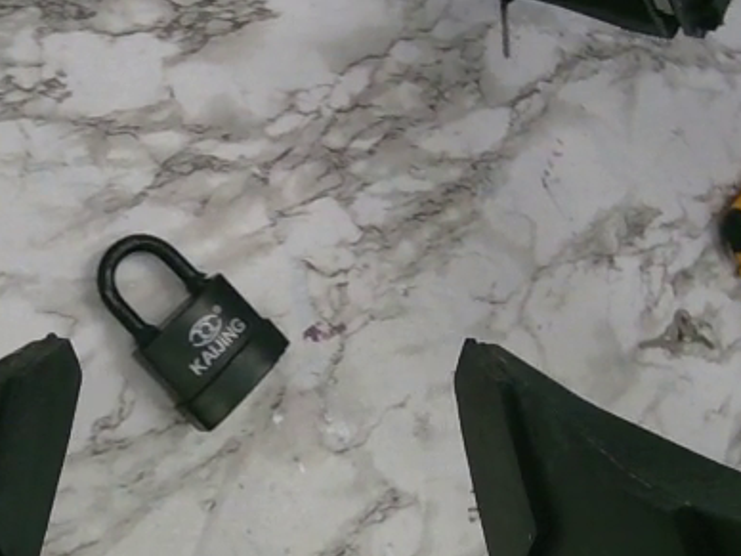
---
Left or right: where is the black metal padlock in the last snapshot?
Left.

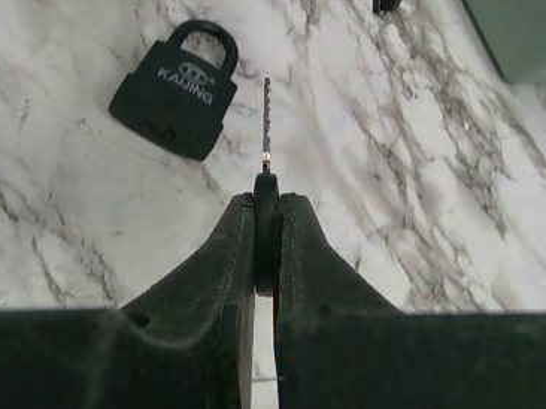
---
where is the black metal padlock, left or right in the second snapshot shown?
Left.

